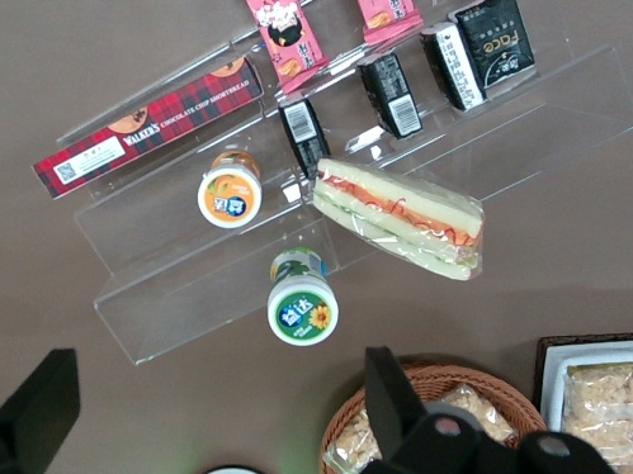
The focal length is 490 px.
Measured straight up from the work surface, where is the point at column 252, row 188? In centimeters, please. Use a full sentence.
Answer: Measured up from the work surface, the point at column 252, row 188 is at 17.0 centimeters.
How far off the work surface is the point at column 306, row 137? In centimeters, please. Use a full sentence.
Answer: Measured up from the work surface, the point at column 306, row 137 is at 14.3 centimeters.
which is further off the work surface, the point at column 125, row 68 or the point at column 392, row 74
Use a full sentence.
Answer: Of the point at column 125, row 68 and the point at column 392, row 74, the point at column 392, row 74 is higher.
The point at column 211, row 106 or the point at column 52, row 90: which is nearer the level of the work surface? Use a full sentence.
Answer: The one that's lower is the point at column 52, row 90.
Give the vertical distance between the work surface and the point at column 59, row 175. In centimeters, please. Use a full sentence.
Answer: Measured up from the work surface, the point at column 59, row 175 is at 11.1 centimeters.
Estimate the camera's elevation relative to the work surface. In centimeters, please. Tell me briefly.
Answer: The camera is 57.4 centimeters above the work surface.
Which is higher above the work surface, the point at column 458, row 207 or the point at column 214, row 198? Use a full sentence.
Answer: The one that's higher is the point at column 458, row 207.
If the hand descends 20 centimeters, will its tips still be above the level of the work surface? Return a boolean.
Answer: true
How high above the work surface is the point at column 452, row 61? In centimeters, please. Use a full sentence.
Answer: The point at column 452, row 61 is 14.3 centimeters above the work surface.
